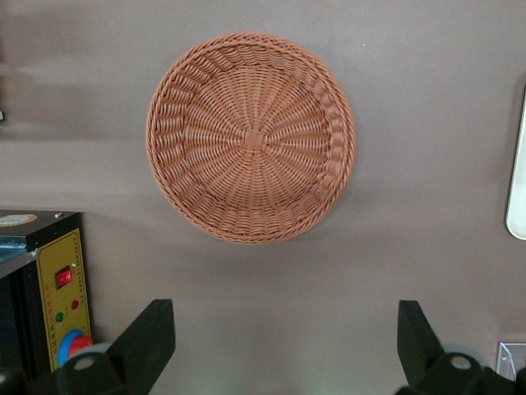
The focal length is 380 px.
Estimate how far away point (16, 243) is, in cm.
49.3
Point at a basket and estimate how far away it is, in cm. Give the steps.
Position in the image: (252, 134)
Endpoints: (251, 33), (251, 243)
Size in the image = 243 − 33 = 210 px
Physical size ≈ 29.1 cm
Distance = focal length × physical size ÷ size in the image = 380 × 29.1 ÷ 210 = 52.7 cm
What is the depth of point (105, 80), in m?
0.568
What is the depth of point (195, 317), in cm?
64.5
